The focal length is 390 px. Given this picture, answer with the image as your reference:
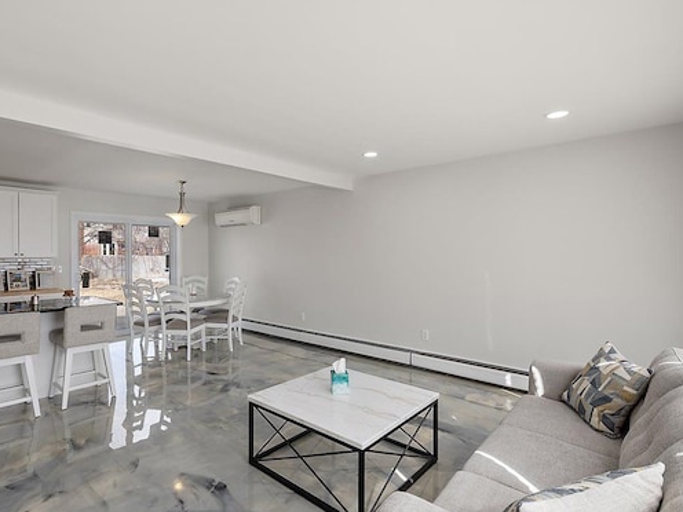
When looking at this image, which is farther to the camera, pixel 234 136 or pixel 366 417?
pixel 234 136

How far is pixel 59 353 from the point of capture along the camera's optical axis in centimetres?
344

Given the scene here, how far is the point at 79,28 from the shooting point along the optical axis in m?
1.68

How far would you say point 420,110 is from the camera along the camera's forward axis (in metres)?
2.87

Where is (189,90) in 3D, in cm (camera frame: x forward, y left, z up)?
(237, 96, 104)

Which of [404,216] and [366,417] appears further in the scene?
[404,216]

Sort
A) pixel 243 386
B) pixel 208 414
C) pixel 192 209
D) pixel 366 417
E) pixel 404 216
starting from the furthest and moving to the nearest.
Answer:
pixel 192 209 > pixel 404 216 > pixel 243 386 > pixel 208 414 > pixel 366 417

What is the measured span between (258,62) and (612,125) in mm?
2920

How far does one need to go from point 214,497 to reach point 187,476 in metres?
0.28

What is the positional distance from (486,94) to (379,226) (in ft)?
8.63

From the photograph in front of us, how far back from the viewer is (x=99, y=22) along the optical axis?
1.64m

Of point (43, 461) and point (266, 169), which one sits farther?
point (266, 169)

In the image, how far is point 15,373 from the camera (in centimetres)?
318

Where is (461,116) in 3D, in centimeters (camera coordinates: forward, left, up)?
(301, -88, 104)

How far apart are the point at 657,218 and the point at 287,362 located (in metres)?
3.91

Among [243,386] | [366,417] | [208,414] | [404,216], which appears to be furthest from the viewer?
[404,216]

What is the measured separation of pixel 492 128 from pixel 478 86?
934 mm

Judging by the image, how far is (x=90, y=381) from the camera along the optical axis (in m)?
3.67

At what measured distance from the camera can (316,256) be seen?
19.1 ft

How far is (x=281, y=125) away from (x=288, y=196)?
3085 mm

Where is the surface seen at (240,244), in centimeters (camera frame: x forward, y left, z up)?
(694, 187, 21)

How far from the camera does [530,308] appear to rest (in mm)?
4060

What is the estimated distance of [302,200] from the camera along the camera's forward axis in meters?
5.97
